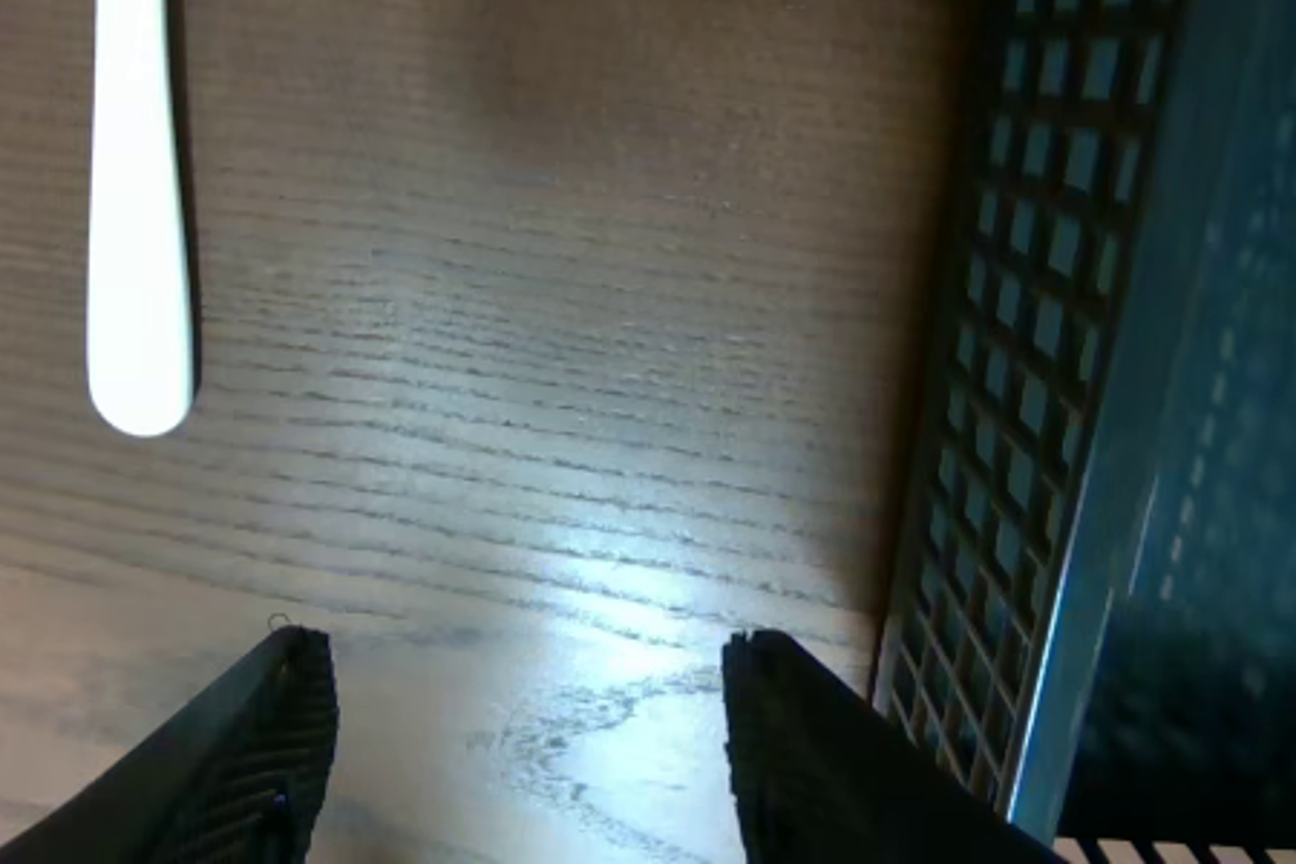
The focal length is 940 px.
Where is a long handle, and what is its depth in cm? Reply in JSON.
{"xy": [142, 378], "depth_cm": 19.9}
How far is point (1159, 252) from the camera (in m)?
0.106
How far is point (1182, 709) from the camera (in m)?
0.214
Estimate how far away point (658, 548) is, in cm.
21.2
